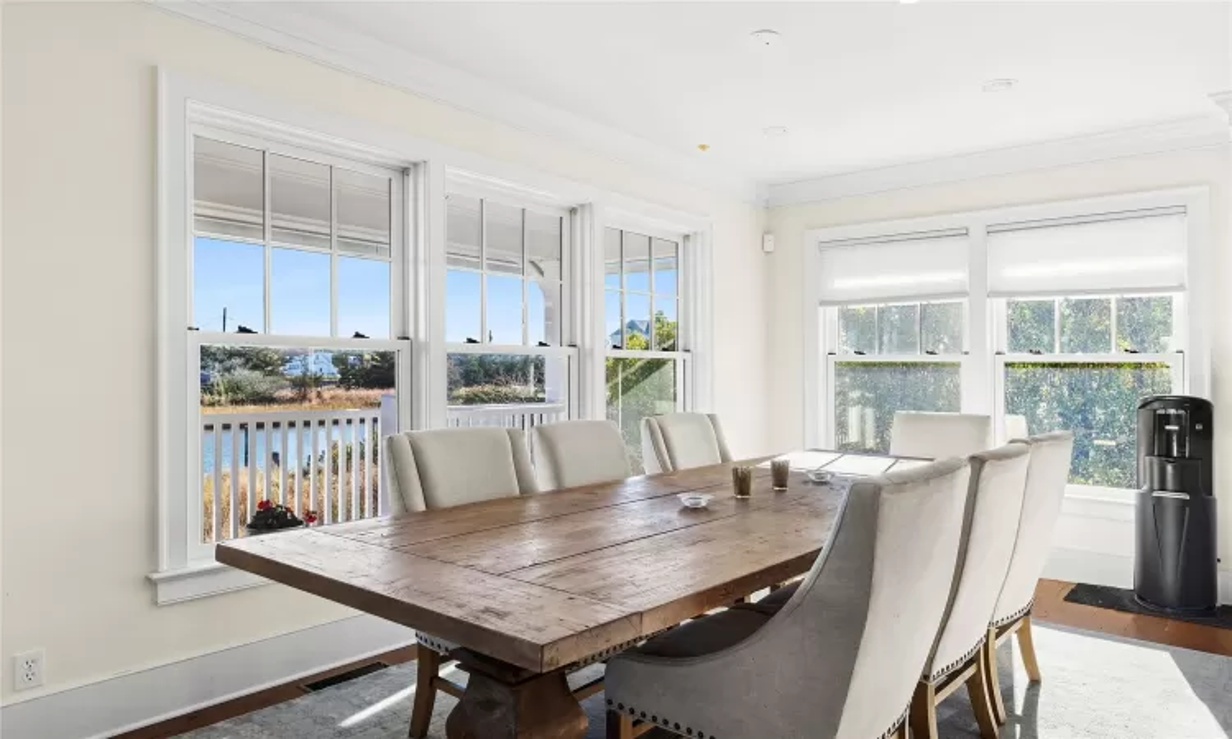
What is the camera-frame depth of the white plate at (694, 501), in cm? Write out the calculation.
Edges: (678, 497), (713, 497)
True size across the line of sight ~ 11.3 cm
Apparent size = 713 - 678 = 35 px
Focal length ~ 810 px
Distance = focal length * true size / apparent size = 810 * 11.3 / 35 = 261.5 cm
